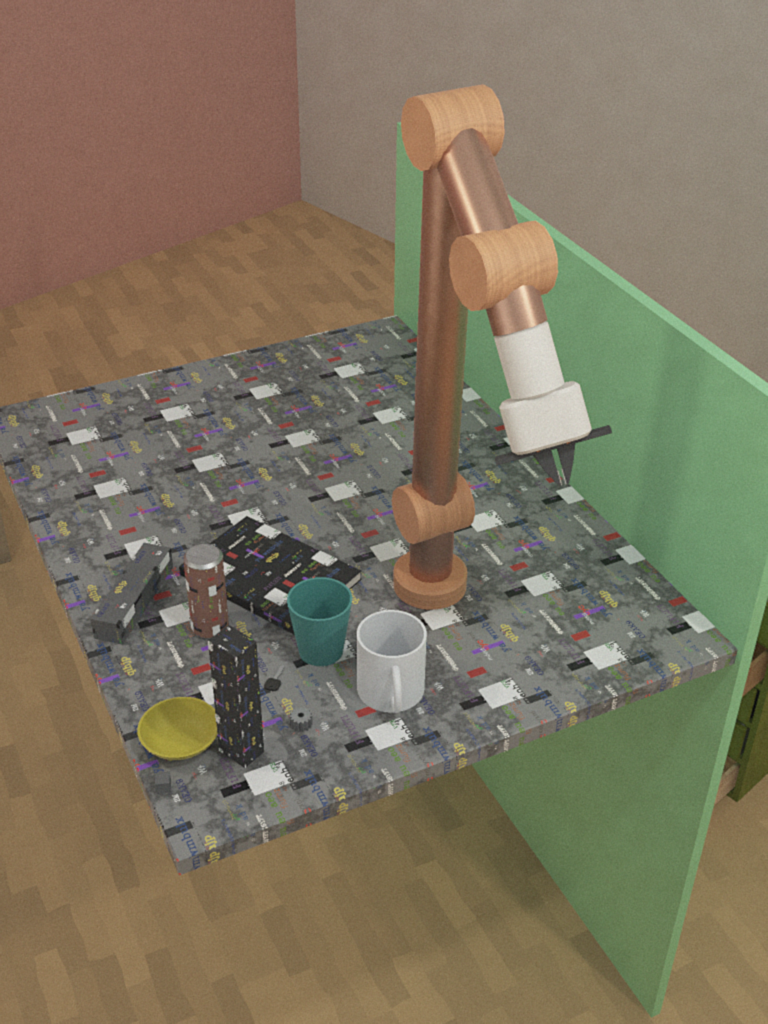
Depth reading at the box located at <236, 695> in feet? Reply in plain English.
Close to 4.9 ft.
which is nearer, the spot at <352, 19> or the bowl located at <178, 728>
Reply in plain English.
Should be the bowl located at <178, 728>.
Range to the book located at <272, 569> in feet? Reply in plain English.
Depth: 6.1 ft.
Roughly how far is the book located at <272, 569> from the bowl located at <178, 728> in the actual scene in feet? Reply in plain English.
Around 1.1 ft, point to point.
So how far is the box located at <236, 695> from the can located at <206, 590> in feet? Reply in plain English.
About 0.8 ft, straight-line.
